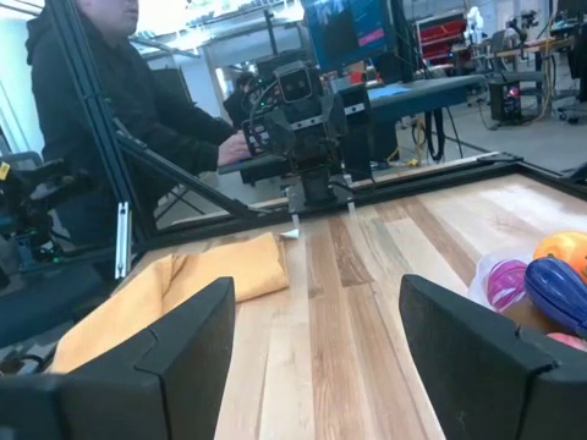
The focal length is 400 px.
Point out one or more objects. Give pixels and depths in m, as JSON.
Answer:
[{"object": "table", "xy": [346, 312], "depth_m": 0.440}, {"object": "produce", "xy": [572, 293], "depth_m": 0.266}]

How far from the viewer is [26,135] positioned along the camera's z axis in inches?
150.30

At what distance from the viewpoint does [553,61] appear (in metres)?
4.93

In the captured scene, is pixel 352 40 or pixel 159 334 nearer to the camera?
pixel 159 334

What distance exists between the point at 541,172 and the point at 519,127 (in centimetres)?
476.9

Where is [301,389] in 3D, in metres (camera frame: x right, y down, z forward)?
(0.007, 0.147, 0.343)

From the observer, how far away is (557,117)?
4746 mm

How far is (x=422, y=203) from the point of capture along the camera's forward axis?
704mm

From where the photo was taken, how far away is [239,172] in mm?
1183

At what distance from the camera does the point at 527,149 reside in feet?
12.66

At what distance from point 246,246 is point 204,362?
0.57m

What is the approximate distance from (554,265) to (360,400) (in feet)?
0.57

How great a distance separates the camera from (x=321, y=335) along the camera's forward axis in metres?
0.41

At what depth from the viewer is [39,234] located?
0.81 m

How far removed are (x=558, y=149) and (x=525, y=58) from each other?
211.0 cm

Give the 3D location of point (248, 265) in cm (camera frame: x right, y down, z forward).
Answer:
(-6.5, 6.6, 57.5)

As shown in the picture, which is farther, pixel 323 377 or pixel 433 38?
pixel 433 38

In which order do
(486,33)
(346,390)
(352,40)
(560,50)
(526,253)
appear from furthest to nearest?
1. (486,33)
2. (560,50)
3. (352,40)
4. (526,253)
5. (346,390)
